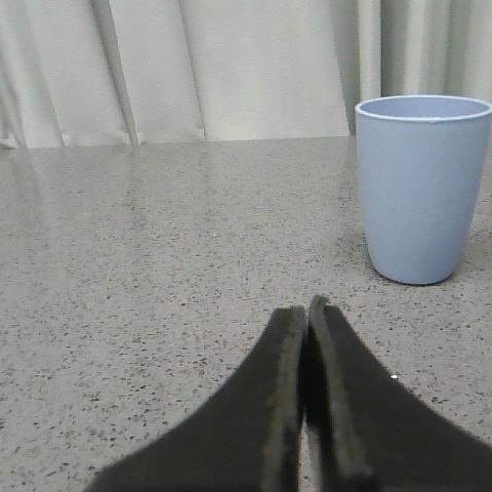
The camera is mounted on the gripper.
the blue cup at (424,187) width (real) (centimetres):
6.8
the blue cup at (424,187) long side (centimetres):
12.1
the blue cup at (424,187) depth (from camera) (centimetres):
27.3
